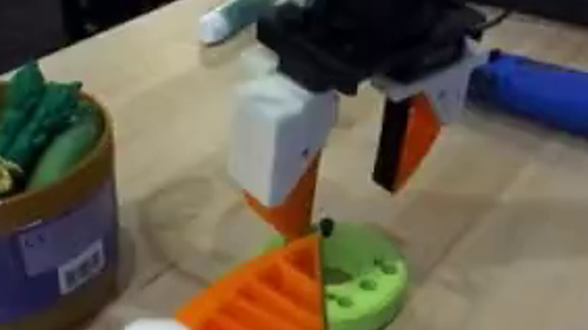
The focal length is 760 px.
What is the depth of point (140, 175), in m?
0.548
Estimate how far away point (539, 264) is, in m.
0.461
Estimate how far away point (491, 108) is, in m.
0.631
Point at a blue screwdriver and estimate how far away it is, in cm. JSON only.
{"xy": [562, 96], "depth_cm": 57.4}
